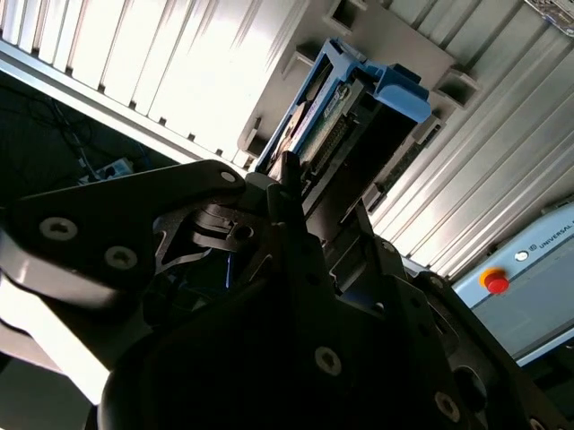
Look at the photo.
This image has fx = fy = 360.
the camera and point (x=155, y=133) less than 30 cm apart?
Nope

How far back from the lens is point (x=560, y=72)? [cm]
~40.3 cm

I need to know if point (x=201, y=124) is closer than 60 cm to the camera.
Yep

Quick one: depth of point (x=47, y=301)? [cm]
~6.7 cm

